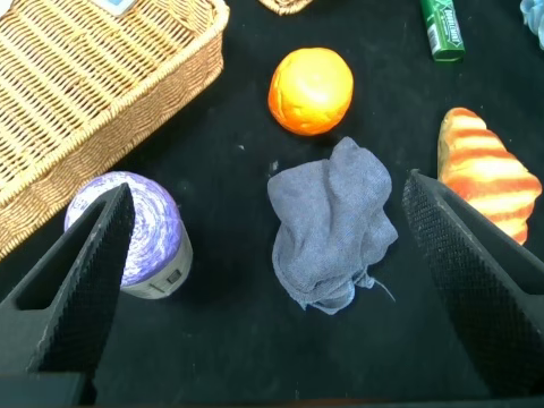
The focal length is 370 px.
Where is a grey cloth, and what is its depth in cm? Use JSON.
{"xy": [330, 193], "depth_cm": 27.5}
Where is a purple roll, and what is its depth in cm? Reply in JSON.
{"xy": [156, 271], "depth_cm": 19.4}
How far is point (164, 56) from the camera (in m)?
0.349
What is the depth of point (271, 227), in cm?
31.3
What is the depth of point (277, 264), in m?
0.281
